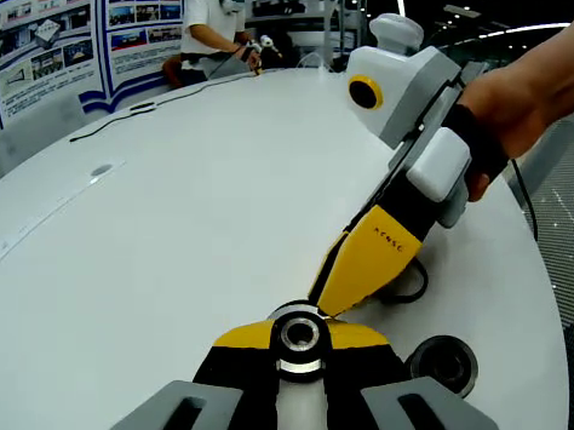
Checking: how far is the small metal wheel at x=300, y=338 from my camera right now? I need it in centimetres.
12.4 cm.
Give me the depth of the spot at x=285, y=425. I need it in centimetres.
9.5 cm.
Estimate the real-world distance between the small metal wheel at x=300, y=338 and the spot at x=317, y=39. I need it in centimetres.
281.4 cm.
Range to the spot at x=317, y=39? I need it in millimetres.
2195 mm.
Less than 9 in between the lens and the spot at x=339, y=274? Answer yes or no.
Yes.
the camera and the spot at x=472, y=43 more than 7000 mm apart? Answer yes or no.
No.
